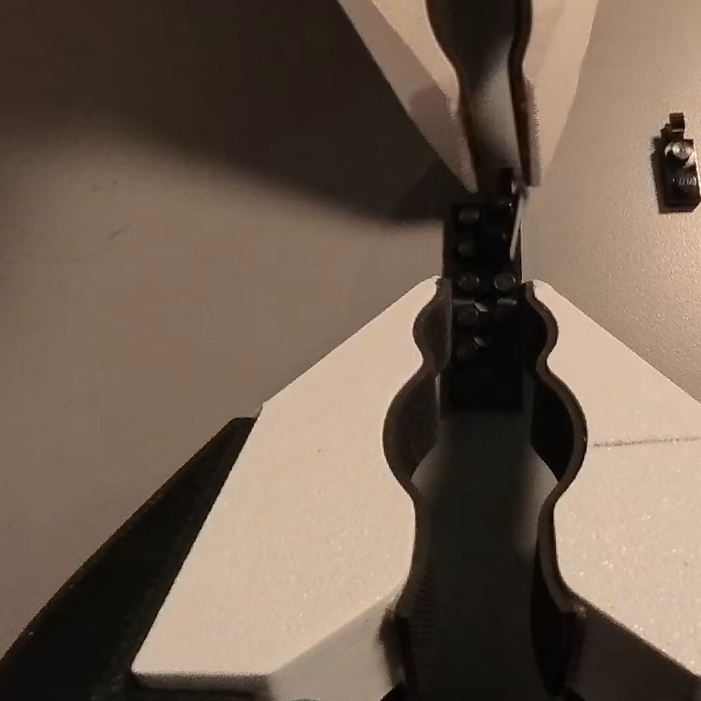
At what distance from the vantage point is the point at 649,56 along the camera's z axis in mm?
162

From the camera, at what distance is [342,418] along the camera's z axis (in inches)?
3.86

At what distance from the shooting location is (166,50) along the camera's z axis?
0.607ft

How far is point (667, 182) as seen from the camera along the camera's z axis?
0.489 feet

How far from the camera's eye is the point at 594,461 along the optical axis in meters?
0.08

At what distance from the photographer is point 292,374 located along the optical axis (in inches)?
6.14

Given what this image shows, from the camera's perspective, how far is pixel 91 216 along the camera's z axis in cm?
17.5
